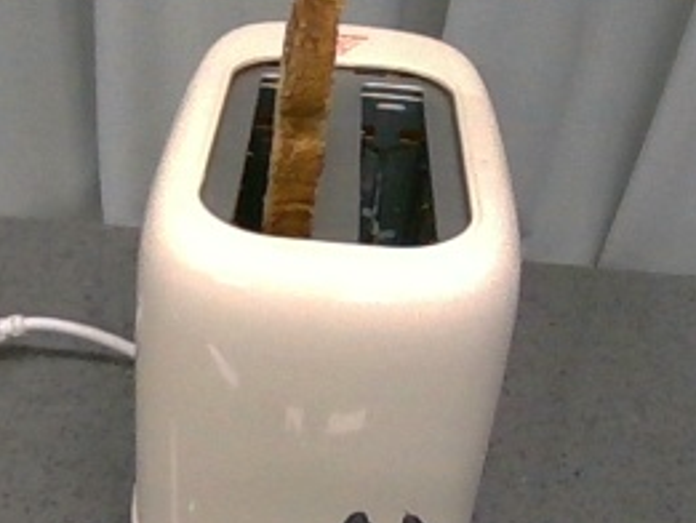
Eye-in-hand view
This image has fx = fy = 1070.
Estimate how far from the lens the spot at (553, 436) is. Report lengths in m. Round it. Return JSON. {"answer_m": 0.52}
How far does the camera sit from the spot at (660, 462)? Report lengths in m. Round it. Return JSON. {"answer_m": 0.52}
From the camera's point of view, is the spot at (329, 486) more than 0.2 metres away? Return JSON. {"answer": true}
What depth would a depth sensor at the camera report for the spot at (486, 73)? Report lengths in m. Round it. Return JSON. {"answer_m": 0.59}
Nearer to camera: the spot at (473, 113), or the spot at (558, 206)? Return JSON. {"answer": "spot at (473, 113)"}
